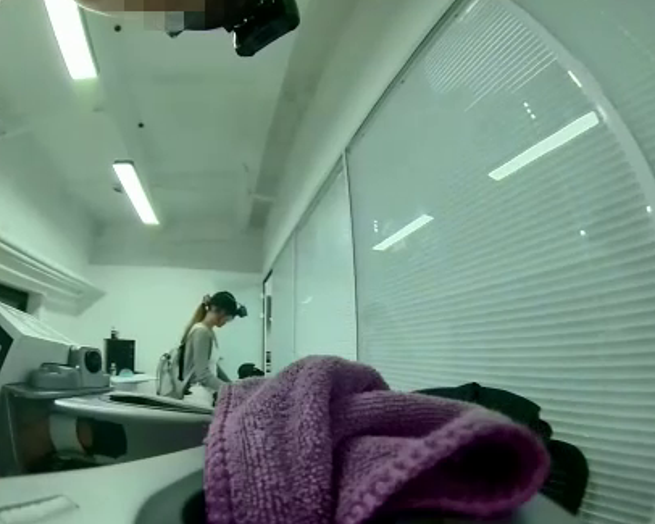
**Let me check the distance from pixel x=310, y=329 to pixel x=349, y=213. In cm, please.**
Estimated: 93 cm.

**Which of the two, pixel x=365, y=228 or pixel x=105, y=350, is further from the camera?**
Pixel x=105, y=350 is the farther one.

**Pixel x=349, y=213 — depth (cm)?**
Depth: 146 cm.

**Who's closer to the camera, pixel x=129, y=179 or pixel x=268, y=145?**
Pretty sure it's pixel x=129, y=179.

**Is the gap between the camera and pixel x=310, y=329 smaller than 70 cm? Write 1 for yes and 0 for no.**
0

